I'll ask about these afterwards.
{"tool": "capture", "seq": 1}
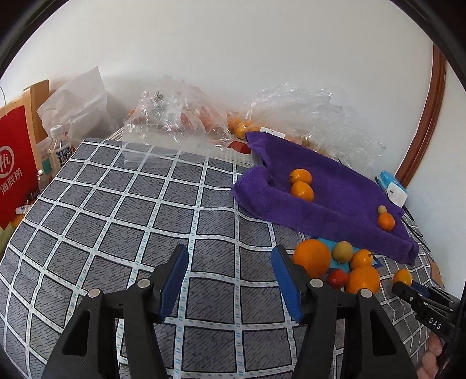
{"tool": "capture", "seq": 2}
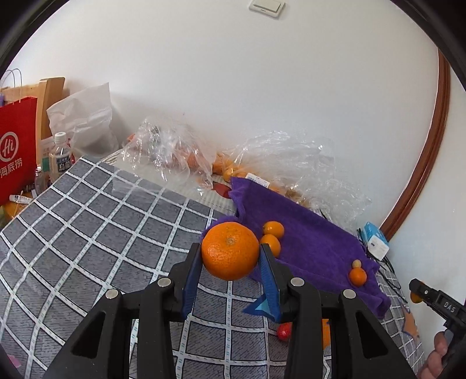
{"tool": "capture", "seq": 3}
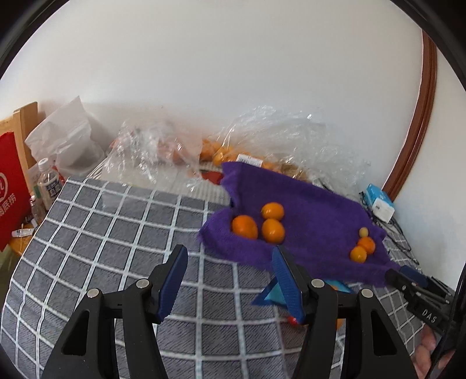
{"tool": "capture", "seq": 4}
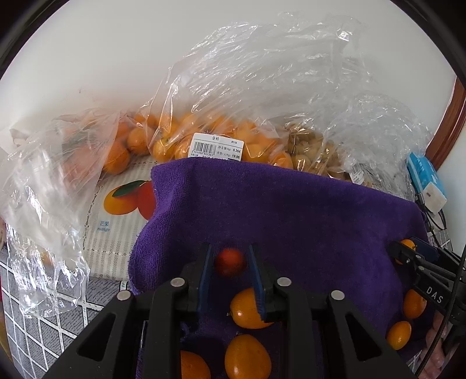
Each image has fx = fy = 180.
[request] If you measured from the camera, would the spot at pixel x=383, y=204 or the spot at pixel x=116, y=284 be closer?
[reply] spot at pixel x=116, y=284
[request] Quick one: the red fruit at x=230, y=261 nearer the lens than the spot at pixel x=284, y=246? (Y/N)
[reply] Y
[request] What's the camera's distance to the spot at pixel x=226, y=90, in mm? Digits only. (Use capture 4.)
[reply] 176
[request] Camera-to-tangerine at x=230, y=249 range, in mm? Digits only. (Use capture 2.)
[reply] 104
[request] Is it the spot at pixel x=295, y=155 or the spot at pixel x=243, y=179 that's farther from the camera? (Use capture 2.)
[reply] spot at pixel x=295, y=155
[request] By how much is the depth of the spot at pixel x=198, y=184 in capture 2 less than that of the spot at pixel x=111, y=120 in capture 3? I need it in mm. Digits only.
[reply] 115
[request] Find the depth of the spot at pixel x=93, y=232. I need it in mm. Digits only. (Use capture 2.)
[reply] 162
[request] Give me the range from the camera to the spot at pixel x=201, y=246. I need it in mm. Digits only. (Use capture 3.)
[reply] 213
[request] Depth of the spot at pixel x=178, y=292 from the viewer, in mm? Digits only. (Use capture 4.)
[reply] 70
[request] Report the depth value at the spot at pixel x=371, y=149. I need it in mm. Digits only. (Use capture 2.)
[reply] 436
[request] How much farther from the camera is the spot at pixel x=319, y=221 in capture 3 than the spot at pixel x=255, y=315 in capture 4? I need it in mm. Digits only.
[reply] 222
